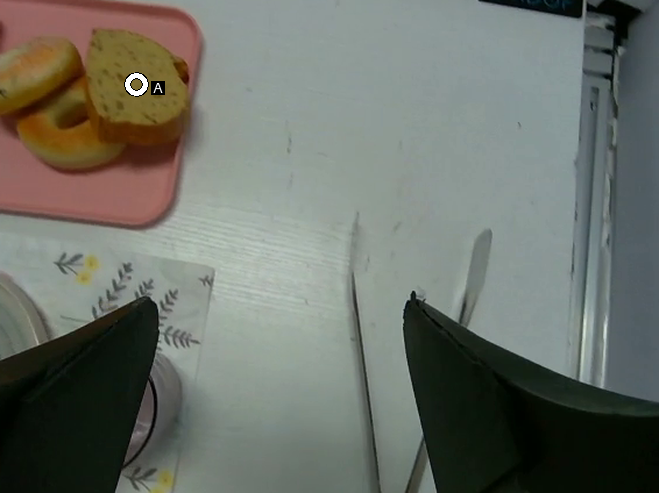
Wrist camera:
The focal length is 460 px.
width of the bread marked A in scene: 8.2 cm.
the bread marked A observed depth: 37.8 cm.
